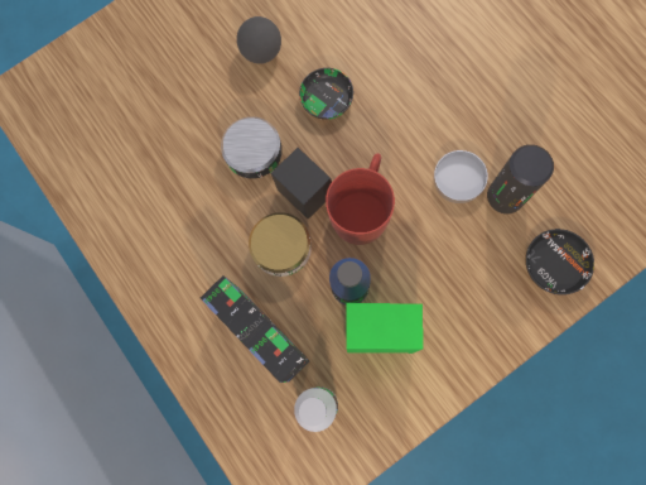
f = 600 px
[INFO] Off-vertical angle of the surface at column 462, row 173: 90 degrees
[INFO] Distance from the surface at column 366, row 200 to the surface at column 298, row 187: 12 centimetres
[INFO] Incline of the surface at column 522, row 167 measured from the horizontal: 1 degree
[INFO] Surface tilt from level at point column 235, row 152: 0 degrees
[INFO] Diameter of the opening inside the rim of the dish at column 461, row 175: 7 centimetres
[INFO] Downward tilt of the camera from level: 77 degrees
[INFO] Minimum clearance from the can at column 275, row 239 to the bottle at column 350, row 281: 4 centimetres
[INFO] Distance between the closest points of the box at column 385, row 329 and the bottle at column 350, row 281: 1 centimetre
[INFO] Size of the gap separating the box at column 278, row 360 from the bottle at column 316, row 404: 3 centimetres
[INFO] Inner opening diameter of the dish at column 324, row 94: 8 centimetres
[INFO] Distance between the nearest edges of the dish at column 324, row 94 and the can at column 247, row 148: 5 centimetres
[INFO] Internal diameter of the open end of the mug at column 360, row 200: 8 centimetres
